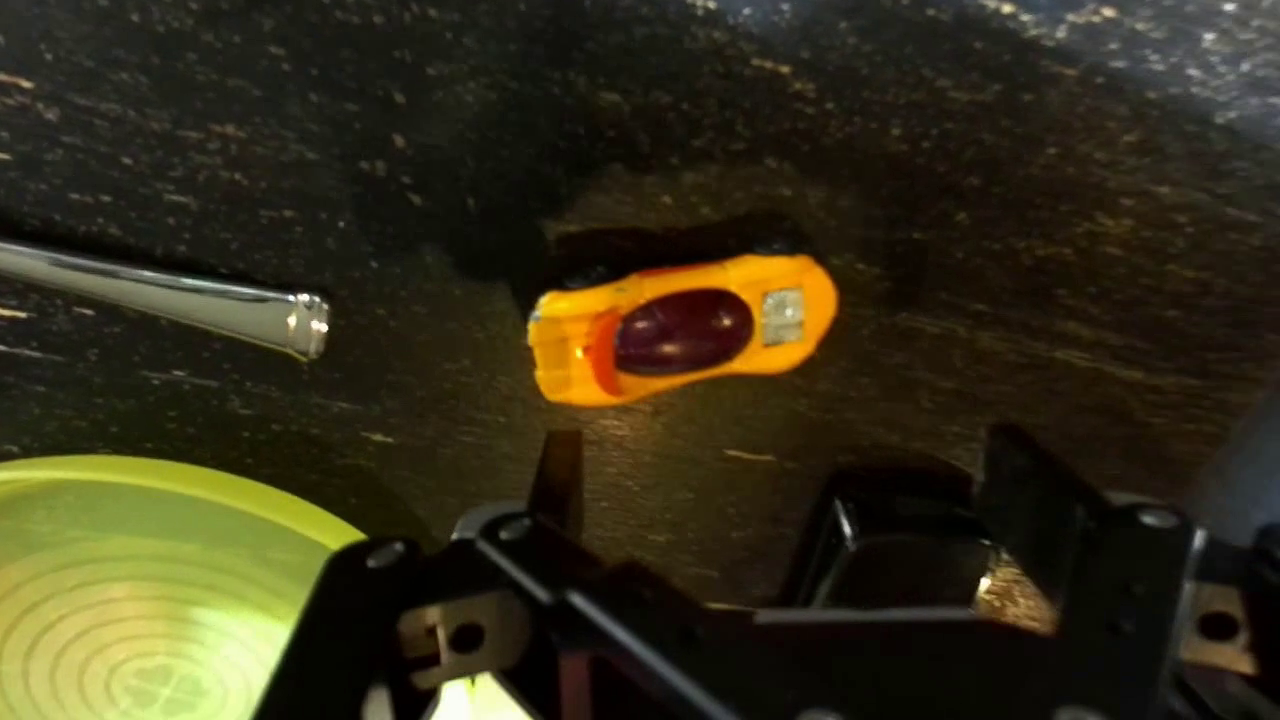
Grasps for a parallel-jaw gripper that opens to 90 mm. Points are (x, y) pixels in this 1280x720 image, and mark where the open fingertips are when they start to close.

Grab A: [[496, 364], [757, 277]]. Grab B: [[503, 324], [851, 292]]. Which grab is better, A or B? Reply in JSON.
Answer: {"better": "B", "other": "finger_hits_object"}

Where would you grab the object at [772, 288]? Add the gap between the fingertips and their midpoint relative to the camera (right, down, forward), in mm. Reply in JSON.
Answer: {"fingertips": [[673, 211], [687, 401]], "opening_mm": 52, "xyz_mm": [9, -13, 184]}

